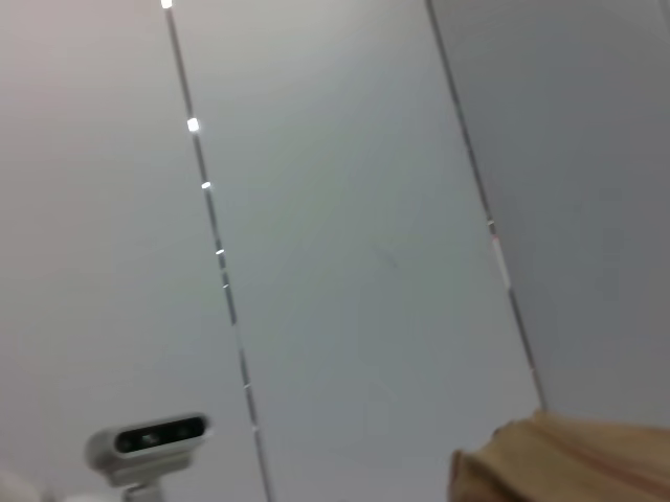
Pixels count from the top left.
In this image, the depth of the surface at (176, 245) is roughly 641 millimeters.
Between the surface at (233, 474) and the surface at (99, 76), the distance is 417 millimeters.
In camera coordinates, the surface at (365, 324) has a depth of 716 millimeters.
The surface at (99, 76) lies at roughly 638 millimeters from the camera.
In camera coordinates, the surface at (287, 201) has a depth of 700 millimeters.
